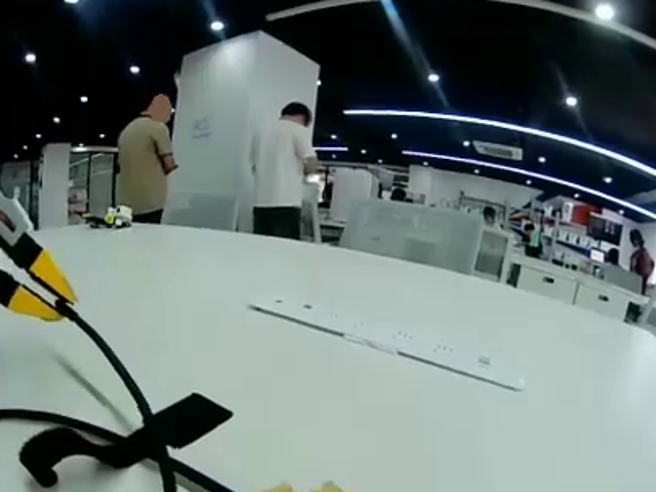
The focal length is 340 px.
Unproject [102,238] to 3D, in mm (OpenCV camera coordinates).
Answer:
(-730, -63, 952)

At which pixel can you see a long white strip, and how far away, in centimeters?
[394,339], 32.9 centimeters

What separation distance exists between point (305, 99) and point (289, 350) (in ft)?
11.819

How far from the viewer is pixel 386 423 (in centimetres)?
18.8

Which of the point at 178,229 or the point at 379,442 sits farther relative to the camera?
the point at 178,229

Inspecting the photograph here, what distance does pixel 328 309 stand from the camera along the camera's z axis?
0.397 metres

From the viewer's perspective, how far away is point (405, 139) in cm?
564.0

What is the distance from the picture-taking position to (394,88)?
4.467 metres

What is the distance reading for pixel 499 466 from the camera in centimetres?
14.8

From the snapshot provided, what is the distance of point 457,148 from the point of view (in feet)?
18.029

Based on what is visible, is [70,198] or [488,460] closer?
[488,460]

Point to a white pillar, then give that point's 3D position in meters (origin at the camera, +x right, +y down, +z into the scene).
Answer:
(238, 91), at (-0.750, -1.445, 2.806)

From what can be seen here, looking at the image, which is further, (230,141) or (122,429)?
(230,141)

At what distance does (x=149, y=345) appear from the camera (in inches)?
9.95

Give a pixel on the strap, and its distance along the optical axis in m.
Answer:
(183, 419), 0.163 m

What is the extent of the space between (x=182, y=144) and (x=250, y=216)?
1.109 meters

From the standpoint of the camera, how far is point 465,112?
15.246 ft

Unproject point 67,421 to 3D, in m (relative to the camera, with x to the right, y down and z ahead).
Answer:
(-0.149, 0.091, 0.132)

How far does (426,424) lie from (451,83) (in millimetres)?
4701

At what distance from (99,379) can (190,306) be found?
178 millimetres
